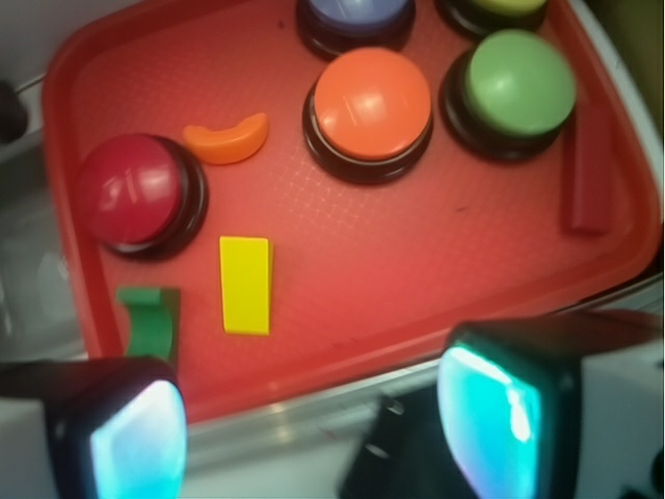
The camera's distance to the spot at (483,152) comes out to 9 inches.
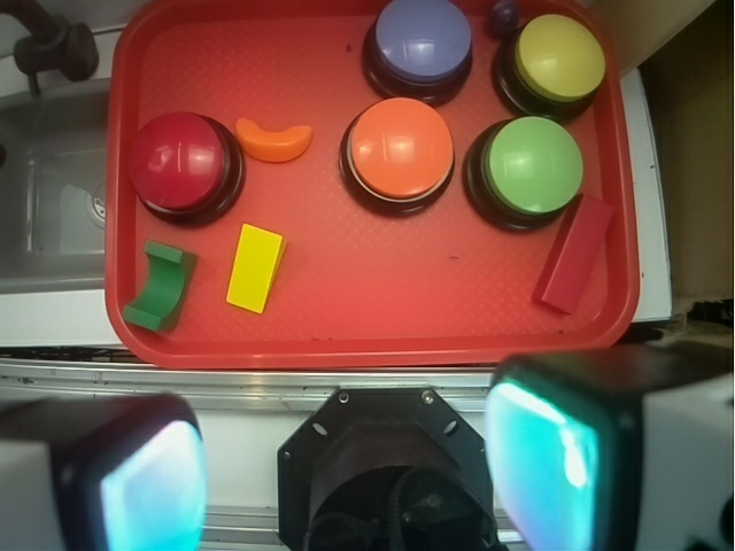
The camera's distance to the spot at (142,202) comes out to 11 inches.
